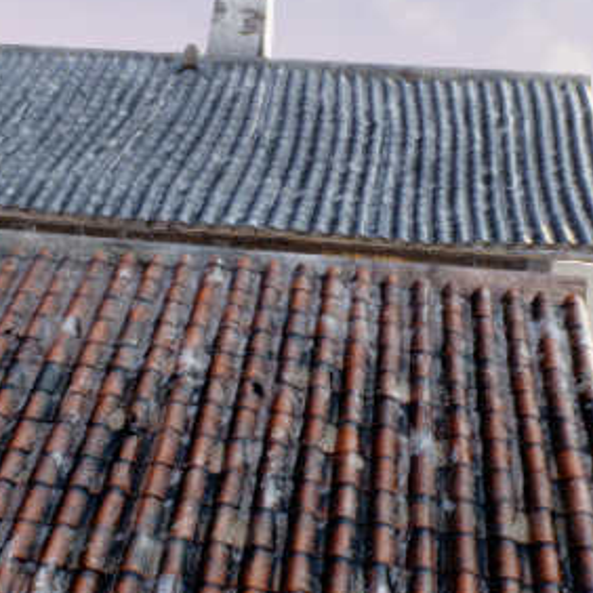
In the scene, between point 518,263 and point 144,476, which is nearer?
point 144,476

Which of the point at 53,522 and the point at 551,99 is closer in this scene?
the point at 53,522

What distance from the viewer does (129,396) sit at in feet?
14.0

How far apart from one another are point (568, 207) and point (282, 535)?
6.26m

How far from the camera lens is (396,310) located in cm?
470

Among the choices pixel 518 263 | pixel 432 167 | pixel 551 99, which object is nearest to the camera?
pixel 518 263

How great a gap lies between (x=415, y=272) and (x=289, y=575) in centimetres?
230

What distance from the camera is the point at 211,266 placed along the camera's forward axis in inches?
195

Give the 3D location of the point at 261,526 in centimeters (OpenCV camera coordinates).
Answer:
(-19, 123, 367)

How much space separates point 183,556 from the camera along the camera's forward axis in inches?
141

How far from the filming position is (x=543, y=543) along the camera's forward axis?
3.61 m

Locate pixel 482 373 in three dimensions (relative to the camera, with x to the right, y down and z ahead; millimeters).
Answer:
(1196, 485, 4366)

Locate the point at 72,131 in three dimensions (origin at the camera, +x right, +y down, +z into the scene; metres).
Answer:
(-3.20, -2.37, 9.48)

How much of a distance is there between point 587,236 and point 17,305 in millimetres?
6190

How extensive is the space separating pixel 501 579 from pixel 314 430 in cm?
126

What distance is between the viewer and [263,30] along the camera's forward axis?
10.8 metres

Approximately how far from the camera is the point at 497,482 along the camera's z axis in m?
3.84

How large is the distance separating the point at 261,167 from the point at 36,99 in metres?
3.80

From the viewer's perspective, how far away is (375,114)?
968 cm

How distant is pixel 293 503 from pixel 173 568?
2.36 ft

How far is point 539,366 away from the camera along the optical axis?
14.6 ft

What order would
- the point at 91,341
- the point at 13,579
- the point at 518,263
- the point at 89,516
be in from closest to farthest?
the point at 13,579
the point at 89,516
the point at 91,341
the point at 518,263

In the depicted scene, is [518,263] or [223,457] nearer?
[223,457]
